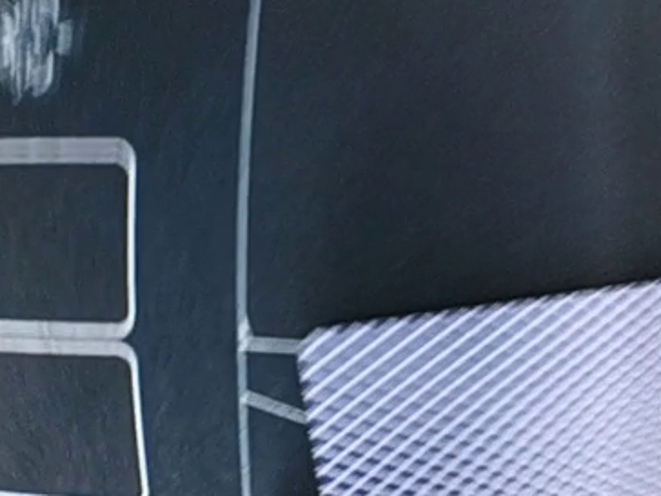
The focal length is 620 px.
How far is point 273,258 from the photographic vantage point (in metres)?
0.110

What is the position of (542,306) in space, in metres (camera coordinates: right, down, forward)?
(0.041, 0.011, 0.115)

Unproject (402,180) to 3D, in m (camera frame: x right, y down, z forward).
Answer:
(0.013, -0.012, 0.111)

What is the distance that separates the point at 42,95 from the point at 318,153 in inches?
2.07

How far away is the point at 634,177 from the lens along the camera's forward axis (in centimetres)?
11.5

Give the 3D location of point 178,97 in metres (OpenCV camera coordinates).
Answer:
(-0.027, -0.027, 0.106)

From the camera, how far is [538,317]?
0.378ft

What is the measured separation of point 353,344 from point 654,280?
2.58 inches

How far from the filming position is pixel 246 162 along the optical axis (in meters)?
0.108

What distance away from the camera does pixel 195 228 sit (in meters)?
0.108

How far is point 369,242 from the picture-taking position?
0.112 meters

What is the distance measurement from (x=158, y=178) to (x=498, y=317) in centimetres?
6.8

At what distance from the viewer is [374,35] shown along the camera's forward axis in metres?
0.108

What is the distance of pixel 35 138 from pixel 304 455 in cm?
7.8

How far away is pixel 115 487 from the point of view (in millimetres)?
111

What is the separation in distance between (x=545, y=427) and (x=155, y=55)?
105 mm

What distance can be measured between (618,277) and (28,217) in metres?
0.116

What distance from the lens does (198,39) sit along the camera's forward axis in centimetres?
10.5
